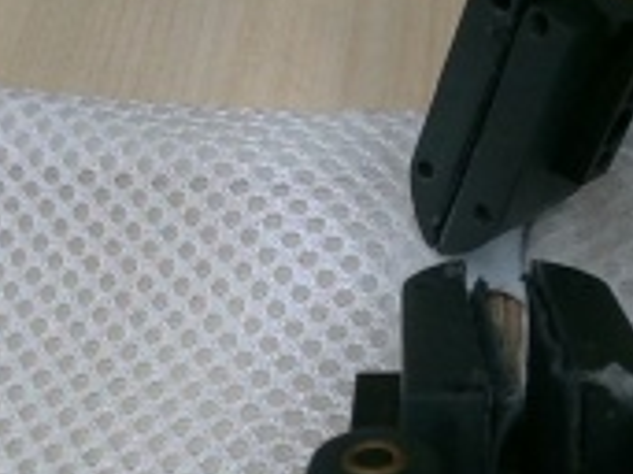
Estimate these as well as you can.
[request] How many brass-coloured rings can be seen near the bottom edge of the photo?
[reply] There is one brass-coloured ring.
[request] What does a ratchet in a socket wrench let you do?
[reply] Turn a fastener without repositioning the wrench
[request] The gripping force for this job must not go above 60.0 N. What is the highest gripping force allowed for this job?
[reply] The highest gripping force allowed is 60.0 N.
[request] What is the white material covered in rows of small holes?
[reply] It is a piece of mesh fabric, possibly part of a bag.
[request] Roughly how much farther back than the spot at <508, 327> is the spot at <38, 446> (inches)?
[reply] 1.1
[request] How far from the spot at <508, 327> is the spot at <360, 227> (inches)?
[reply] 1.6
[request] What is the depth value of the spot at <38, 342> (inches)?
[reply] 5.2
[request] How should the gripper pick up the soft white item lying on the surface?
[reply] Pinch a fold gently and avoid snagging it.
